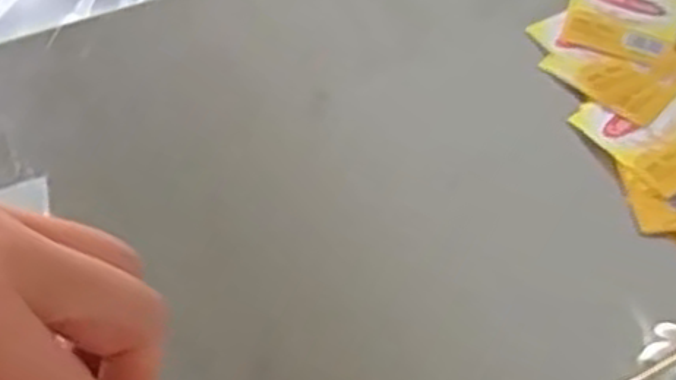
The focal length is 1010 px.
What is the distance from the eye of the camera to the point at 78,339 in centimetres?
23.4

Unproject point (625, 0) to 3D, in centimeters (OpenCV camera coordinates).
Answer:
(10.3, -6.8, 38.4)

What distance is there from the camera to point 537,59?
368 millimetres

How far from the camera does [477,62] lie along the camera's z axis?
36.1 cm

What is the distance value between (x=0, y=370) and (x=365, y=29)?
190 millimetres

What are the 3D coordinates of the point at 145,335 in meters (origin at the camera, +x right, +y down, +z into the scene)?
(-0.047, 0.036, 0.241)

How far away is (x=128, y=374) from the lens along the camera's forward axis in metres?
0.245

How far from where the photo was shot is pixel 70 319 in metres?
0.229

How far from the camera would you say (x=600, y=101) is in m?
0.357

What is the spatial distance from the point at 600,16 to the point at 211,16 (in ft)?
0.459

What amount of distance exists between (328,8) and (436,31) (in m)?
0.039

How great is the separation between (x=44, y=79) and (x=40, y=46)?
0.012 meters

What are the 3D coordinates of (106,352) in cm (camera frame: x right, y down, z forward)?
(-5.7, 4.0, 24.1)

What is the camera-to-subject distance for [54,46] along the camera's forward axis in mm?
344

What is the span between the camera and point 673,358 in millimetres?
302

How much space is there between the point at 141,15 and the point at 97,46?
2.0 cm

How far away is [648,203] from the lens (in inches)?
13.26
